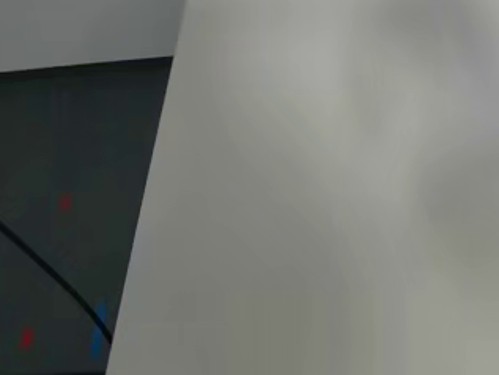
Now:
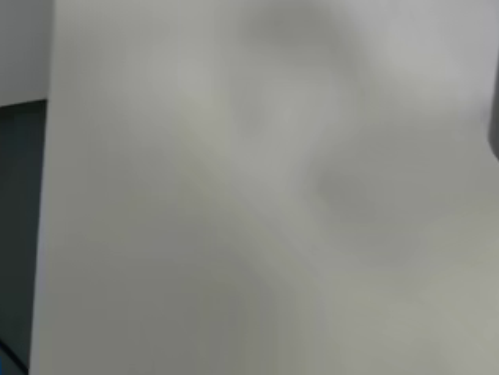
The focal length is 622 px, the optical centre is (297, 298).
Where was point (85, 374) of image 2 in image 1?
[161, 366]
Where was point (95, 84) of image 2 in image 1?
[218, 62]
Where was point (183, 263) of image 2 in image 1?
[274, 265]
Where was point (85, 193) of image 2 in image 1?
[191, 176]
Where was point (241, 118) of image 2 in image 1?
[359, 114]
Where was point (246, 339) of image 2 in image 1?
[324, 356]
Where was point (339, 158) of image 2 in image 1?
[455, 170]
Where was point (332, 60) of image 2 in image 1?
[466, 59]
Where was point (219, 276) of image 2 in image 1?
[308, 283]
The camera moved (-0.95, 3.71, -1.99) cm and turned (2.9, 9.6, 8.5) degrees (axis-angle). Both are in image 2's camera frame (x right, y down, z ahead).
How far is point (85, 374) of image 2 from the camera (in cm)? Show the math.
Match in image 1: (161, 366)
Lens distortion: small
Without the rotation = (161, 366) rotated by (-2.9, -9.6, -8.5) degrees = (60, 431)
Shift in y = 431 - 374 = 57 px
Pixels from centre = 431 - 298 = 133 px
Depth = (focal length * move down - pixels from centre * move ahead) / shift = (622 * 3.71 - 133 * (-1.99)) / 57 = (2307.62 - (-264.67)) / 57 = 2572.29 / 57 = 45.1 cm
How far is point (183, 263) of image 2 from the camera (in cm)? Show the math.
Match in image 1: (274, 265)
Lens distortion: small
Without the rotation = (274, 265) rotated by (-2.9, -9.6, -8.5) degrees = (166, 308)
Shift in y = 308 - 263 = 45 px
Pixels from centre = 308 - 298 = 10 px
Depth = (focal length * move down - pixels from centre * move ahead) / shift = (622 * 3.71 - 10 * (-1.99)) / 45 = (2307.62 - (-19.9)) / 45 = 2327.52 / 45 = 51.7 cm
